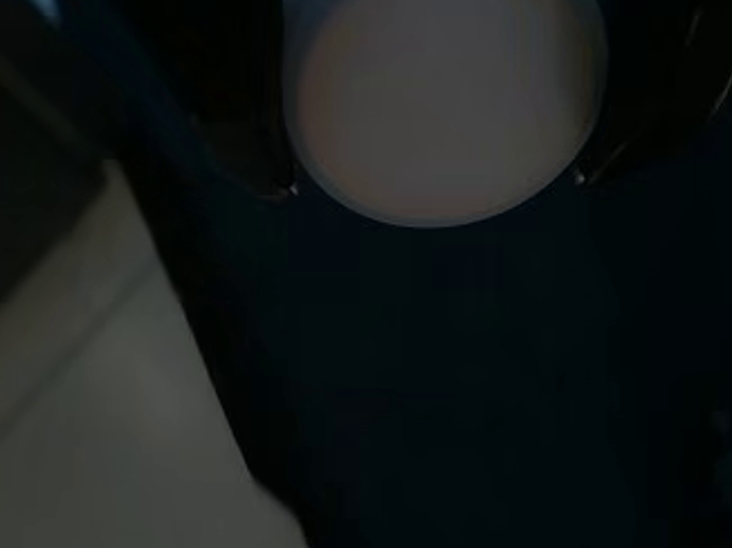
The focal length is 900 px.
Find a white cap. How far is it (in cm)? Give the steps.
Pixel: (445, 86)
Opposite edges: (290, 130), (603, 52)
Span in pixels = √((603 - 290)² + (130 - 52)²) = 323 px
Physical span ≈ 3.1 cm
Distance from the camera = focal length × physical span / span in pixels = 900 × 3.1 / 323 = 8.6 cm
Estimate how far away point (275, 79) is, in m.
0.08
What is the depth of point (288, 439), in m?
0.69
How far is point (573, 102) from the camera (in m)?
0.09
